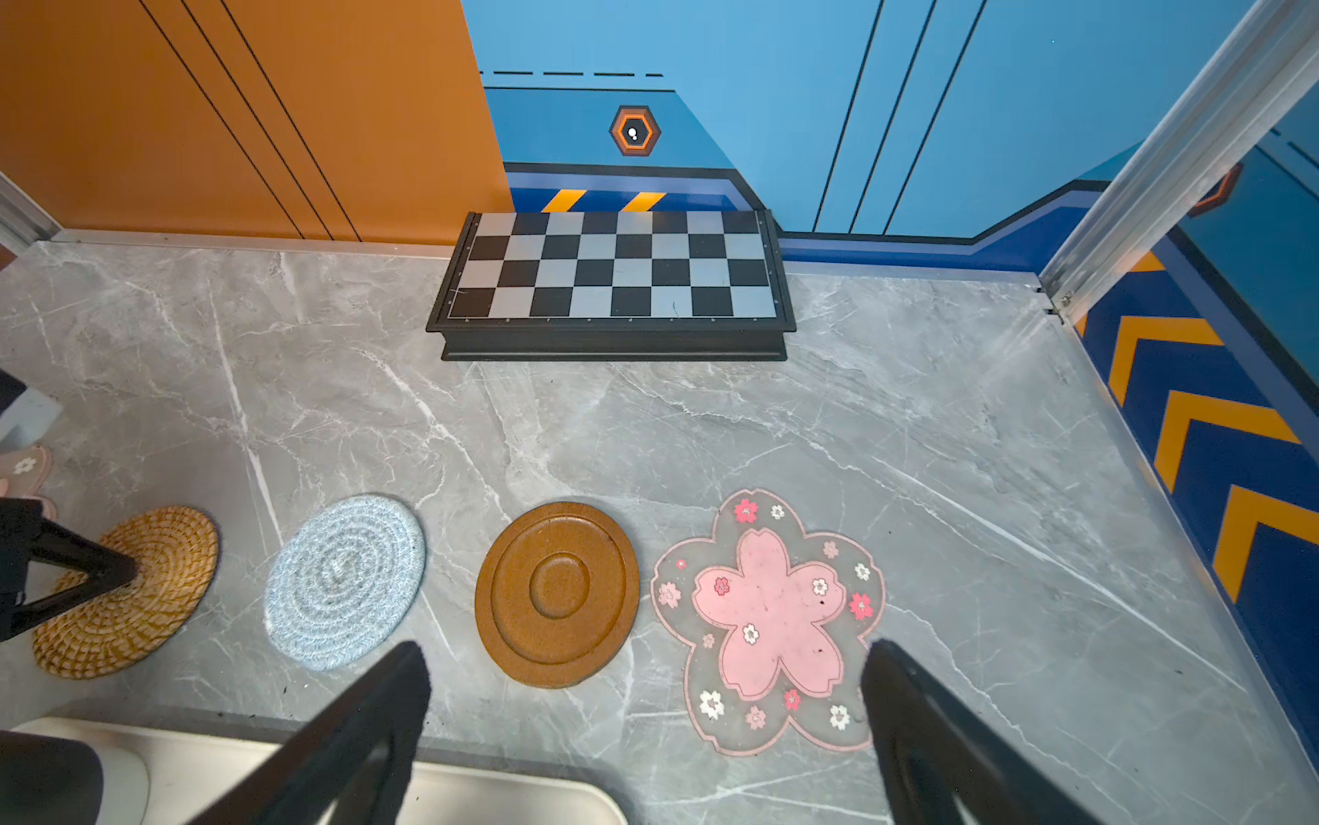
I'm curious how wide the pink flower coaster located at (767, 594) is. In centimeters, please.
Roughly 13.9 cm.
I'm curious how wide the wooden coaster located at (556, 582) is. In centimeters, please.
Roughly 10.7 cm.
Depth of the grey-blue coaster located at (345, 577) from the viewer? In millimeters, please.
Roughly 318 mm.
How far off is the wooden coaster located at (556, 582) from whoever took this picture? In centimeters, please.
Roughly 31.6 cm.
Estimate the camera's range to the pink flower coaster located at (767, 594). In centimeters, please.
Roughly 31.0 cm.
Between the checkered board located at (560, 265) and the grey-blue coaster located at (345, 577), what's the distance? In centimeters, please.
Roughly 29.1 cm.
